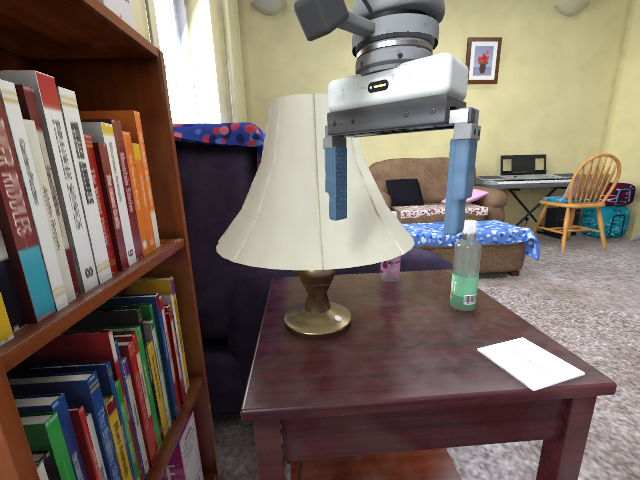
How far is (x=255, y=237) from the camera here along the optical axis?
1.388 feet

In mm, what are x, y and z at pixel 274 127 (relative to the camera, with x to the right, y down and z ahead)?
(-68, -168, 453)

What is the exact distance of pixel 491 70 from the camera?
10.566ft

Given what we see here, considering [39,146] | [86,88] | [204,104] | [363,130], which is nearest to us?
[363,130]

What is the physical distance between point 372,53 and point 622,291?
270.5 cm

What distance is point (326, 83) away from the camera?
3.16m

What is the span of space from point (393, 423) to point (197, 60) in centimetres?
226.0

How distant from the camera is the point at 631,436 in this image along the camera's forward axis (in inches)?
38.42

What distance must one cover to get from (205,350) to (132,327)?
21.33 inches

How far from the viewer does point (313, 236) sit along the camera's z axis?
401mm

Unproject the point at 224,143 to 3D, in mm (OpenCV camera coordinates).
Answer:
(-261, -264, 832)

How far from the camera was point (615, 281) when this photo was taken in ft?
7.17

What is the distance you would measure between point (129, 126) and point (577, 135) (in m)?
4.50

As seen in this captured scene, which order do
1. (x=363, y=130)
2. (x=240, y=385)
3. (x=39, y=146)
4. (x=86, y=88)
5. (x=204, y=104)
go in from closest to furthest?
1. (x=363, y=130)
2. (x=39, y=146)
3. (x=86, y=88)
4. (x=240, y=385)
5. (x=204, y=104)

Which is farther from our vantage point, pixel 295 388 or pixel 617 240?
pixel 617 240

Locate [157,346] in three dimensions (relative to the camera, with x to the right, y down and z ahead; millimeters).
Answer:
(-311, 204, 581)

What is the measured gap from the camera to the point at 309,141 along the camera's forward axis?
0.43 m

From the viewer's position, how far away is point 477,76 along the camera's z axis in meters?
3.23

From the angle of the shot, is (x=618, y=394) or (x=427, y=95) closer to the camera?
(x=427, y=95)

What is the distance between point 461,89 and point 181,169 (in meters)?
0.79

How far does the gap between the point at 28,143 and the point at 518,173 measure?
411.6cm

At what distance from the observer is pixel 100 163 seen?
1.418ft

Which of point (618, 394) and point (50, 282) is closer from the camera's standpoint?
point (50, 282)
